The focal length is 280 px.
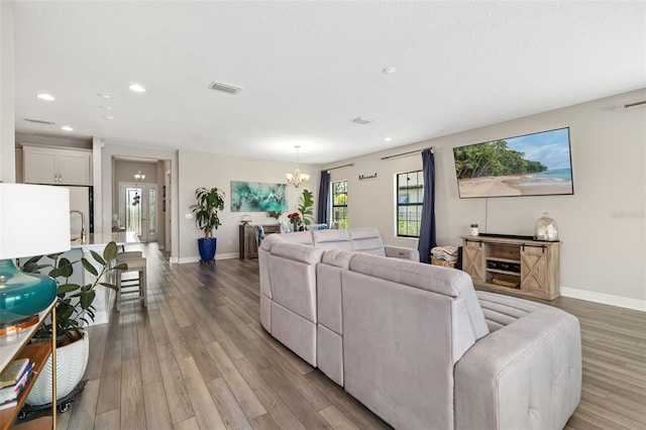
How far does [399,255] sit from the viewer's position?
4418 mm

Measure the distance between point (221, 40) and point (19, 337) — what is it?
95.3 inches

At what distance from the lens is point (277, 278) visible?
2652mm

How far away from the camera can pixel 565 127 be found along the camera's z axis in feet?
13.4

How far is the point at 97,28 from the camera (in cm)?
226

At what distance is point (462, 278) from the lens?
1.33 m

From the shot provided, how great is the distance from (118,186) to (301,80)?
9353 mm

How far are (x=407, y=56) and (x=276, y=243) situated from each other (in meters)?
2.21

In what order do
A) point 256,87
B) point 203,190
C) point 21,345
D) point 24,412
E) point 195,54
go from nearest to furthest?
point 21,345, point 24,412, point 195,54, point 256,87, point 203,190

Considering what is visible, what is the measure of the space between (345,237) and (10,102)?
11.7ft

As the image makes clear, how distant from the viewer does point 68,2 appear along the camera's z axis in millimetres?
1987

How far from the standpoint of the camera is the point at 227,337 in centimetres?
283

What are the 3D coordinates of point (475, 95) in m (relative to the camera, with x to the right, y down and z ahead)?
(1.99, -1.56, 3.63)

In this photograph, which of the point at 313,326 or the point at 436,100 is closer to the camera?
the point at 313,326

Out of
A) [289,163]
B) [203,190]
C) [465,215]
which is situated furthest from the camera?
[289,163]

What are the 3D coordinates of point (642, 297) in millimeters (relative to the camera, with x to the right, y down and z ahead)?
(4059, 1045, 3543)

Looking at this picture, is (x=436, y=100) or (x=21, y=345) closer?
(x=21, y=345)

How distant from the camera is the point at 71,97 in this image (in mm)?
3617

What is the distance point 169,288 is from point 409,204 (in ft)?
17.1

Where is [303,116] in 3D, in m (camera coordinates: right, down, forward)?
(-0.31, -1.55, 4.40)

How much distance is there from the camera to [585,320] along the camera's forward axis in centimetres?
324

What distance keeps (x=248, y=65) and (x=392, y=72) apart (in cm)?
150

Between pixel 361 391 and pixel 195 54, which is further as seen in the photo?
pixel 195 54
